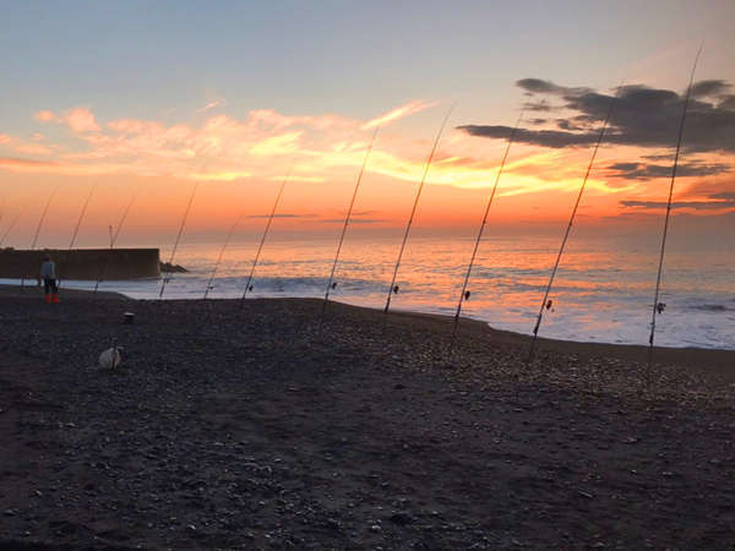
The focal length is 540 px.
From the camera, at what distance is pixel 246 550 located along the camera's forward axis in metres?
3.56

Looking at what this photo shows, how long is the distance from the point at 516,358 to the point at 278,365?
481cm

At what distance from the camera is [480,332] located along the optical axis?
49.4ft

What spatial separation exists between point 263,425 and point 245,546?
2.50 m

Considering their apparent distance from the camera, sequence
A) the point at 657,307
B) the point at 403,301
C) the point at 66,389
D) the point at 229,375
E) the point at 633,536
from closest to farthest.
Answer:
the point at 633,536 < the point at 66,389 < the point at 229,375 < the point at 657,307 < the point at 403,301

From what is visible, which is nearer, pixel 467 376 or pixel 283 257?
pixel 467 376

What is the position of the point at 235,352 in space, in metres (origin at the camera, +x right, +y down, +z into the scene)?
(-2.42, 1.41, 9.95)

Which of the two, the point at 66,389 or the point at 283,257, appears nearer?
the point at 66,389

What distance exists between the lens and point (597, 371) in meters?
9.93

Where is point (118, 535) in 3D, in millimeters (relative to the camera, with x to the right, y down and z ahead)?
(-1663, 1737, 3615)

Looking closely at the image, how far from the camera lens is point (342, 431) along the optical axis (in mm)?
5977

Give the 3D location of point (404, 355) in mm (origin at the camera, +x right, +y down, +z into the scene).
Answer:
(699, 1502, 10141)

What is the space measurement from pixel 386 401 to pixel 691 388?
534 centimetres

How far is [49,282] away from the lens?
57.4 ft

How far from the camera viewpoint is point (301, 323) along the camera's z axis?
13.4 m

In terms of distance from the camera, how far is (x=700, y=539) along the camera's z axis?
3980 millimetres

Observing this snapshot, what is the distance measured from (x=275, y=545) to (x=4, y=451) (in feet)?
9.48

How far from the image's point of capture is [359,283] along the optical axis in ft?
117

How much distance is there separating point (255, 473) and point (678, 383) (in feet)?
25.4

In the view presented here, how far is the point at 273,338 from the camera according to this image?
37.4 feet

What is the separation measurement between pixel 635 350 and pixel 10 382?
41.5 ft

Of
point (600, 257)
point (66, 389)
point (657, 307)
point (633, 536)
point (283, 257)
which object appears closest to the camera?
point (633, 536)

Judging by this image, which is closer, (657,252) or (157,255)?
(157,255)
